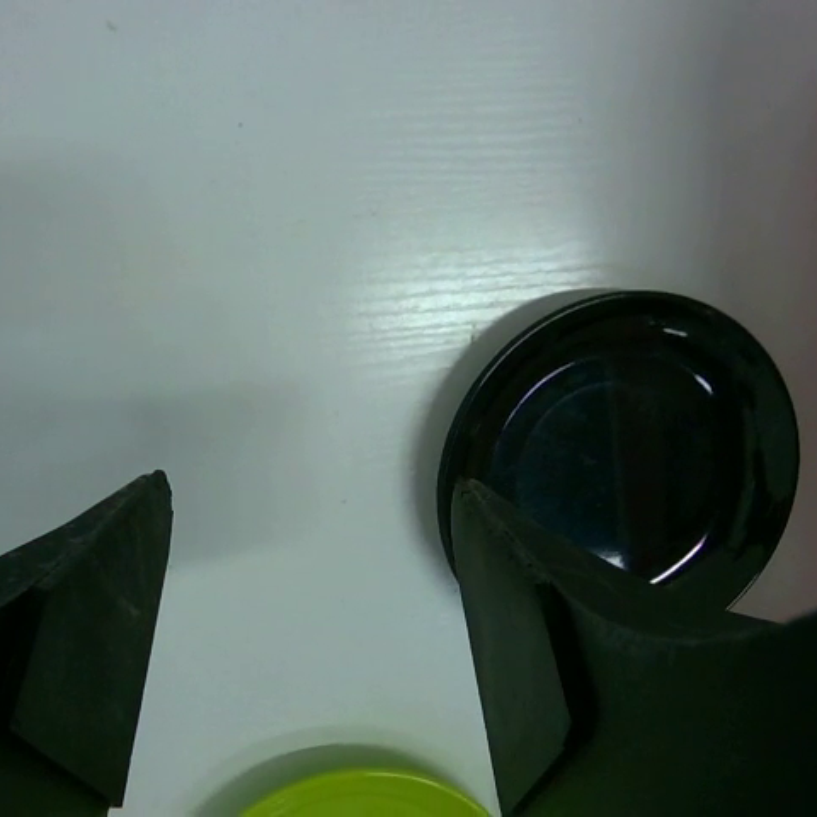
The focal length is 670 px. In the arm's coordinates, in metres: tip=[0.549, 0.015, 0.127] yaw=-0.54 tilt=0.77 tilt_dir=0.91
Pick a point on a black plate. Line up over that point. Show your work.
Black plate: at (632, 421)
Spot straight below the gripper: (294, 429)
Offset right in the picture: about 0.134 m
Offset up in the picture: about 0.000 m
Picture right, in the arm's axes = (cos(yaw), sin(yaw)) = (cos(-0.54), sin(-0.54)) = (0.858, -0.514)
Picture up, in the arm's axes = (-sin(yaw), cos(yaw)) = (0.514, 0.858)
Move = offset right * picture right + offset up * picture up = 0.134 * (0.858, -0.514) + 0.000 * (0.514, 0.858) = (0.115, -0.069) m
Goal = tip + move = (0.549, 0.015) + (0.115, -0.069) = (0.664, -0.054) m
Length of the move = sqrt(0.115^2 + (-0.069)^2) = 0.134 m
Already lined up (within 0.02 m)? 0.134 >= 0.02, so no
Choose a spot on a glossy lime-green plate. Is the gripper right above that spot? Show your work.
Glossy lime-green plate: at (359, 792)
Spot straight below the gripper: (294, 429)
Offset right in the picture: about 0.025 m
Offset up in the picture: about -0.154 m
Picture right, in the arm's axes = (cos(yaw), sin(yaw)) = (cos(-0.54), sin(-0.54)) = (0.858, -0.514)
Picture up, in the arm's axes = (-sin(yaw), cos(yaw)) = (0.514, 0.858)
Move = offset right * picture right + offset up * picture up = 0.025 * (0.858, -0.514) + (-0.154) * (0.514, 0.858) = (-0.058, -0.145) m
Goal = tip + move = (0.549, 0.015) + (-0.058, -0.145) = (0.491, -0.130) m
Length of the move = sqrt((-0.058)^2 + (-0.145)^2) = 0.156 m
Lined up (within 0.02 m)? 0.156 >= 0.02, so no
